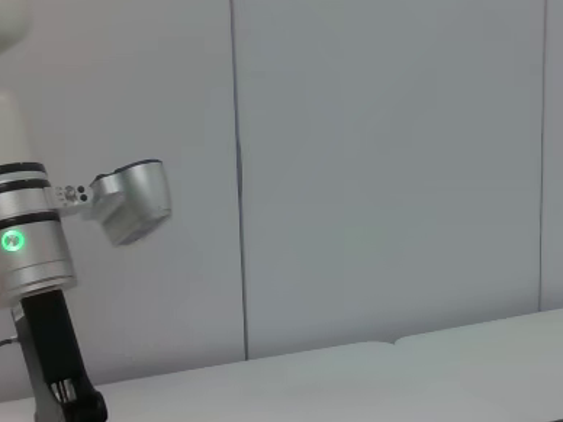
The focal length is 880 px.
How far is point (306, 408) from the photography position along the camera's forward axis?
31.55 inches

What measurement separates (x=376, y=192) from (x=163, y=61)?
0.915 ft

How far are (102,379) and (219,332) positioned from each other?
0.420 feet

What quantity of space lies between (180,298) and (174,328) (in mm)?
33

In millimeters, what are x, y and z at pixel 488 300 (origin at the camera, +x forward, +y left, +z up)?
(1070, -255, -111)

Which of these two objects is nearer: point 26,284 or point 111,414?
point 26,284

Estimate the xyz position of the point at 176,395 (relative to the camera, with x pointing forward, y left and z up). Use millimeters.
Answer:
(849, 99, -175)

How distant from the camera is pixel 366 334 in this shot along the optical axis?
101.9 cm

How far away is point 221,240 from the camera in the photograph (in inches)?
36.75

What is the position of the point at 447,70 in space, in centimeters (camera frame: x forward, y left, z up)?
(98.6, -18.8, 16.0)

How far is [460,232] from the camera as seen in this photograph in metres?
1.037

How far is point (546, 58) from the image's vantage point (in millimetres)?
1029

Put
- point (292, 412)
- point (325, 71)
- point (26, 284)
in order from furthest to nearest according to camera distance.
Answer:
1. point (325, 71)
2. point (292, 412)
3. point (26, 284)

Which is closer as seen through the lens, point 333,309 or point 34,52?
point 34,52

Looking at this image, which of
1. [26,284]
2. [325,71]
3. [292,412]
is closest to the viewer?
[26,284]

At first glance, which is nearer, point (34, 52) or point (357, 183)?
point (34, 52)

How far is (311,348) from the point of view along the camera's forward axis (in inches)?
39.29

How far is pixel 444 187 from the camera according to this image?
1016 mm

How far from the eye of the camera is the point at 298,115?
0.933 m

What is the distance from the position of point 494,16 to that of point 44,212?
1.996 feet

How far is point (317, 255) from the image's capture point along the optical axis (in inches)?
38.47

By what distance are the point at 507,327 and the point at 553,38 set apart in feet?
1.142

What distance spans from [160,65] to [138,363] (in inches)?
12.10
